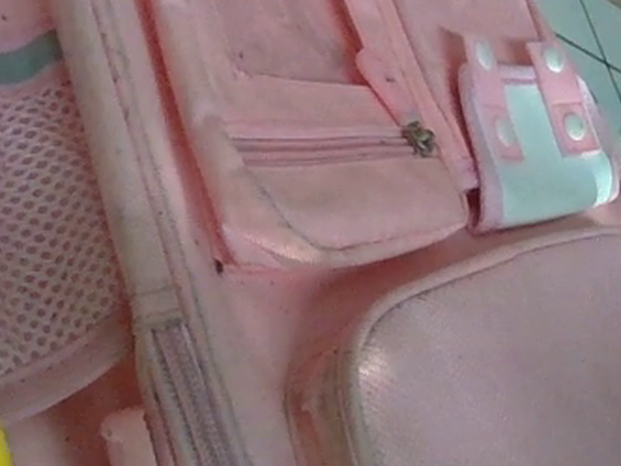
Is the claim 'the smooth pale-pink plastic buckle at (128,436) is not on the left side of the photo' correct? No.
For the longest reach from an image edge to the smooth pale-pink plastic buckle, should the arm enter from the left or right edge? Right.
